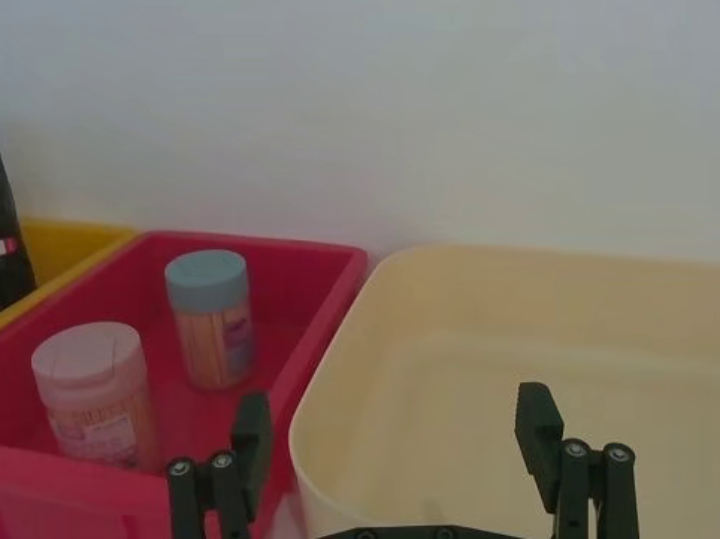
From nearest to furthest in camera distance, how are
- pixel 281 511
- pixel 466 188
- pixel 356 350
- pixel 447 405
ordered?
pixel 281 511 < pixel 356 350 < pixel 447 405 < pixel 466 188

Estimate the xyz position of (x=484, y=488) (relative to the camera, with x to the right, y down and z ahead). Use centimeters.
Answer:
(6.4, 11.2, 29.7)

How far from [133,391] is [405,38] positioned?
252mm

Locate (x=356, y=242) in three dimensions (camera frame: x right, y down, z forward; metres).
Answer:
(-0.003, -0.019, 0.424)

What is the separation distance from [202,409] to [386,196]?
18.4cm

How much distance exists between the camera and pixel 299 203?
42.5 cm

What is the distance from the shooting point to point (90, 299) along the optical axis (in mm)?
375

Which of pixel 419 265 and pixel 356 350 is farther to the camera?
pixel 419 265

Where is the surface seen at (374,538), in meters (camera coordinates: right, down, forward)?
(0.003, 0.052, 0.112)

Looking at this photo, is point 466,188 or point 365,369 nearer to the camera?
point 365,369

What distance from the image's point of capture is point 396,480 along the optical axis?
305 mm

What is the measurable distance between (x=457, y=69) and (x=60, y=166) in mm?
311

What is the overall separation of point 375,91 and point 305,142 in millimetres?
61

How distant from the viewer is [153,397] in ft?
1.191

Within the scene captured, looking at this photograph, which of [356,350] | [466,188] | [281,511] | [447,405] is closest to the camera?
[281,511]

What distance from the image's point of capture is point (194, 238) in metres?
0.428

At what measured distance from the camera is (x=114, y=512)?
0.217m

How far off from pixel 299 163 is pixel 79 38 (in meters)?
0.175

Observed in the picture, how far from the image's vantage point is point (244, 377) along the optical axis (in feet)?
1.211

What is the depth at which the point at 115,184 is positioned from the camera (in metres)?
0.451

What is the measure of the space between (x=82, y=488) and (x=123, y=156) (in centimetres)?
28.6

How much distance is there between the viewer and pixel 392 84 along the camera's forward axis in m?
0.370

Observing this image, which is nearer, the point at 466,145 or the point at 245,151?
the point at 466,145
